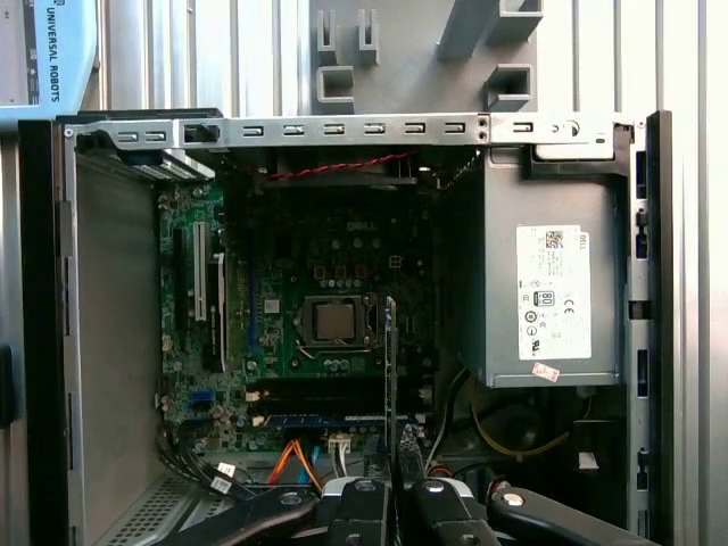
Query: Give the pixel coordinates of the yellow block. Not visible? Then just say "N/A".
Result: N/A
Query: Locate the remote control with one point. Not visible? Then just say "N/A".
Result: N/A
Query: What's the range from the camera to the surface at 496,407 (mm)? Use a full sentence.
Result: In this image, the depth of the surface at 496,407 is roughly 414 millimeters.
